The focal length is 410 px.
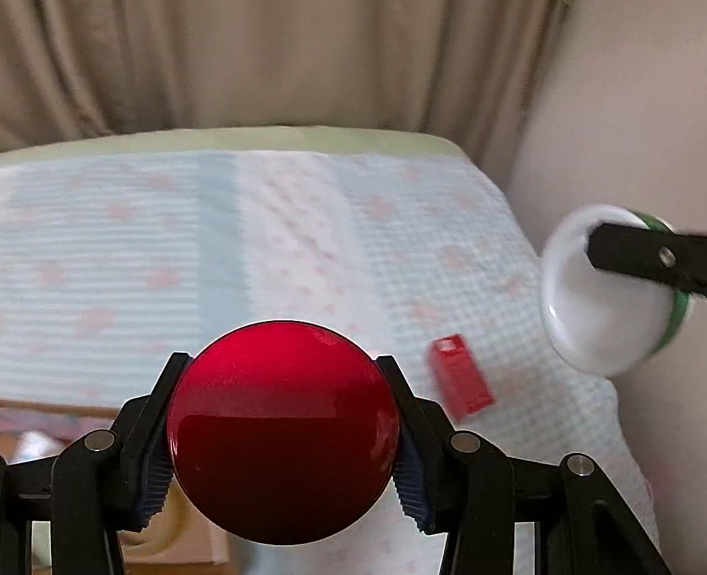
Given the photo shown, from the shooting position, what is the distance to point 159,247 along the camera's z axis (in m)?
0.51

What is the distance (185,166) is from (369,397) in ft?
2.10

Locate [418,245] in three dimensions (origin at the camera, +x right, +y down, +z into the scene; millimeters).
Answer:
(99, -62, 609)

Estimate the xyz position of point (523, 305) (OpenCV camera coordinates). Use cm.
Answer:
(25.5, 2.9, 57.6)

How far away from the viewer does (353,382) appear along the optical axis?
0.09 metres

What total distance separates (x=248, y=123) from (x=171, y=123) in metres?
0.16

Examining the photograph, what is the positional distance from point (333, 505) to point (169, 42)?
76.0 cm

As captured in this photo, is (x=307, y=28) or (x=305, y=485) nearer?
(x=305, y=485)

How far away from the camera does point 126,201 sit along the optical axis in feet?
1.79

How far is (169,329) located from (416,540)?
0.36 m

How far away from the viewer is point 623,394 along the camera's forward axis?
58.6cm

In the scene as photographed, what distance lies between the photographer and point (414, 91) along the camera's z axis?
29.82 inches

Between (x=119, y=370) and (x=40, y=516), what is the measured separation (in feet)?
1.29

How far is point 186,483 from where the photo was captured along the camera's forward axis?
7.3 cm

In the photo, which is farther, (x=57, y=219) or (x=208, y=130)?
(x=208, y=130)

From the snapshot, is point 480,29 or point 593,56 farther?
point 480,29

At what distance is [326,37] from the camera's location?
0.61m

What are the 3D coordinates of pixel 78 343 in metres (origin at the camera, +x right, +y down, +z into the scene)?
(-0.317, 0.070, 0.397)

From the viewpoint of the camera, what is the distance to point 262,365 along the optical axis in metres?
0.08

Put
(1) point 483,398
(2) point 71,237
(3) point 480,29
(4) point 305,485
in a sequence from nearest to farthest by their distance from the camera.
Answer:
(4) point 305,485
(1) point 483,398
(2) point 71,237
(3) point 480,29

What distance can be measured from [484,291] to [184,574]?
512 mm

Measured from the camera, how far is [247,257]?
529 millimetres

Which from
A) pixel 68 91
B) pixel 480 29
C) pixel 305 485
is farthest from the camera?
pixel 480 29
